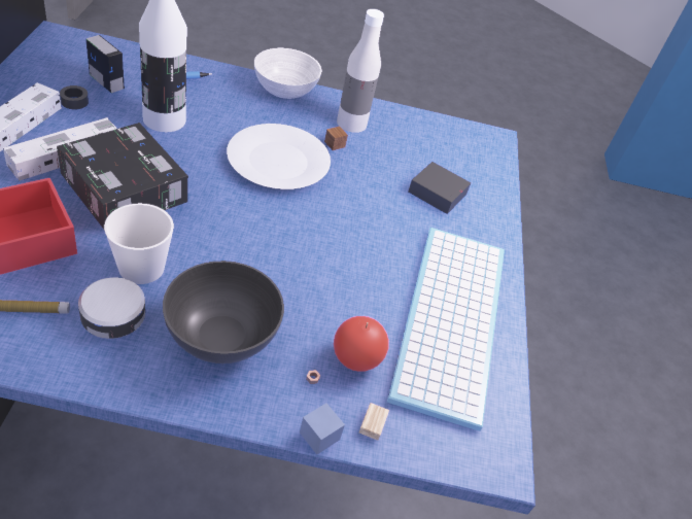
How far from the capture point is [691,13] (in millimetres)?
2424

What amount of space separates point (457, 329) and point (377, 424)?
0.697ft

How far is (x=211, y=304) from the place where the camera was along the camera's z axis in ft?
3.243

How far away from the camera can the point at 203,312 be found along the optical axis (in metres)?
0.981

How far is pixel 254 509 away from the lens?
164.9cm

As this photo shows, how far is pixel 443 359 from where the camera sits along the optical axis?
98.4 centimetres

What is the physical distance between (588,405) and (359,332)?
134.2 cm

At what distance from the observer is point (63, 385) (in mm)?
874

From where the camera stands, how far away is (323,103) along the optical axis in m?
1.404

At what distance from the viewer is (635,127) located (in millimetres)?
2687

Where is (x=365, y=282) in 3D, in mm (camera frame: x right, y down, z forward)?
(30, 36, 1084)

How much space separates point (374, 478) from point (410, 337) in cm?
21.1

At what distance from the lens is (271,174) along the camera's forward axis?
1.218 metres

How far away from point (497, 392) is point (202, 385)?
1.339 feet

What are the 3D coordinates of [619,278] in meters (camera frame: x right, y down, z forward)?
(0.956, 0.067, 2.437)

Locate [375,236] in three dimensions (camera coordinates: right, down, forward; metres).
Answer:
(0.049, -0.038, 1.161)

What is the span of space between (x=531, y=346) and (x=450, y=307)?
1.186 metres

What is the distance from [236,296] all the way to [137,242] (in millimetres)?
174
